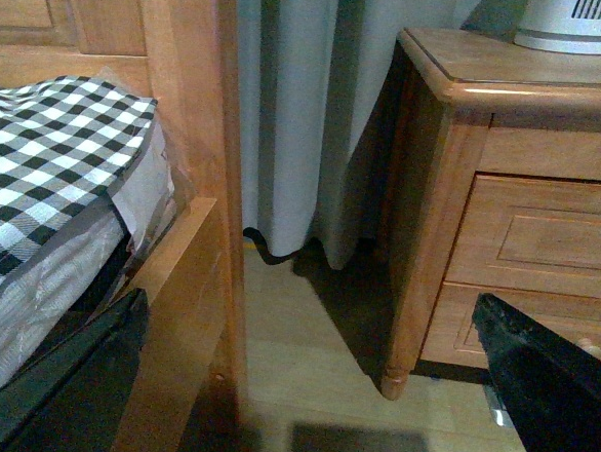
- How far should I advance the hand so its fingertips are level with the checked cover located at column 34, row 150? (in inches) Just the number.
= 6.0
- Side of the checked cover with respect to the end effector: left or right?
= left
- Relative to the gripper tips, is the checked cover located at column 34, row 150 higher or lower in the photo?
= higher
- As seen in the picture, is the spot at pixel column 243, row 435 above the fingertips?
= no
